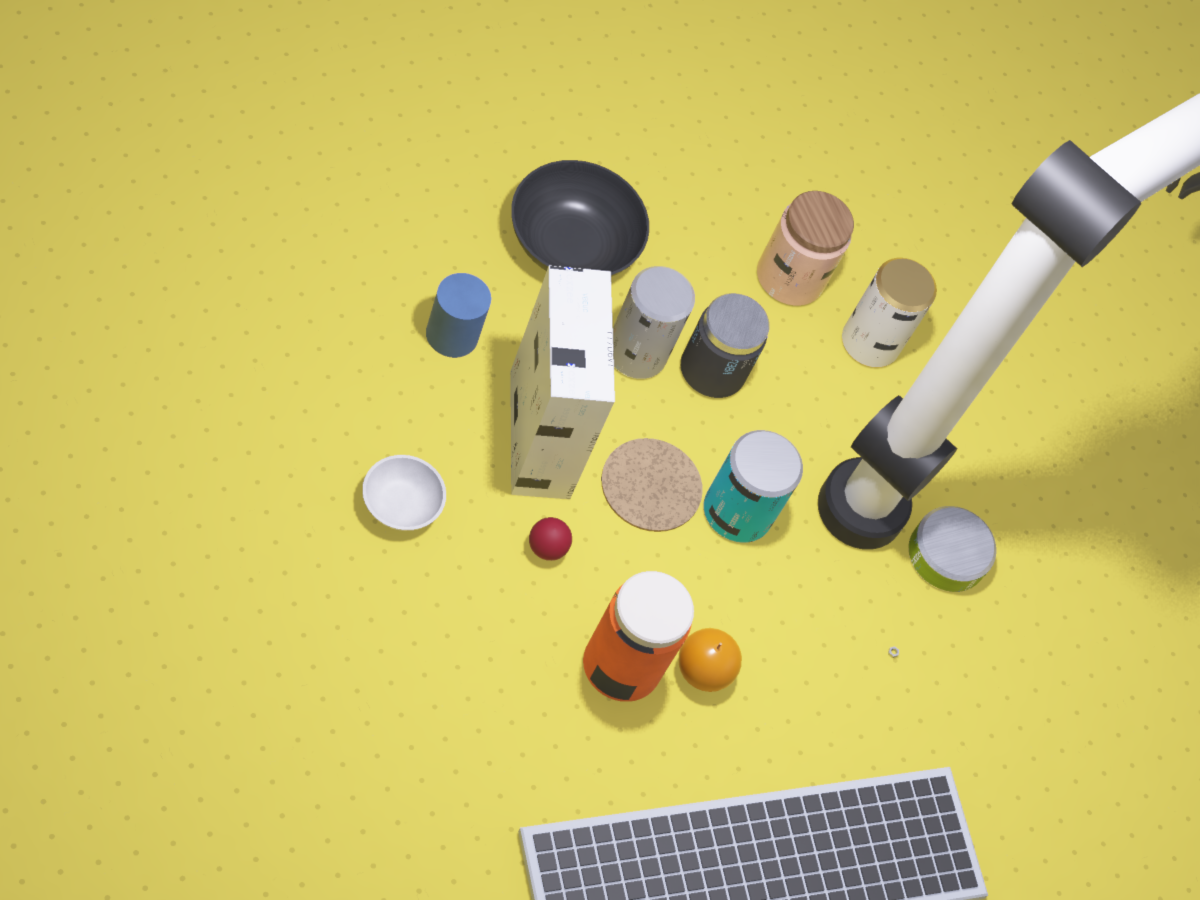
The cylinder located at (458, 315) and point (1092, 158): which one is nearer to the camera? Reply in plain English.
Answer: In the depth comparison of the cylinder located at (458, 315) and point (1092, 158), the closer one is point (1092, 158).
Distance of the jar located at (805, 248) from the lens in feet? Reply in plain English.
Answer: Measured from the camera, the jar located at (805, 248) is 7.6 ft away.
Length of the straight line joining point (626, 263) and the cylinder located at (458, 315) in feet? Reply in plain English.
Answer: As the crow flies, point (626, 263) to the cylinder located at (458, 315) is 0.7 ft.
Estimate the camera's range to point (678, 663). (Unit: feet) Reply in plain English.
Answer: The distance between the lens and point (678, 663) is 7.0 ft.
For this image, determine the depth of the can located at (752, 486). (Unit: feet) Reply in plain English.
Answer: From the lens, the can located at (752, 486) is about 7.1 ft away.
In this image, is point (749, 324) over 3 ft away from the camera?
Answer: Yes.
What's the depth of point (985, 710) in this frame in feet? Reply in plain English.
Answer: Point (985, 710) appears at a camera distance of 7.3 ft.
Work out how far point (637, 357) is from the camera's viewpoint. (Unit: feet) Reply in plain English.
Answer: Point (637, 357) lies at roughly 7.5 ft from the camera.
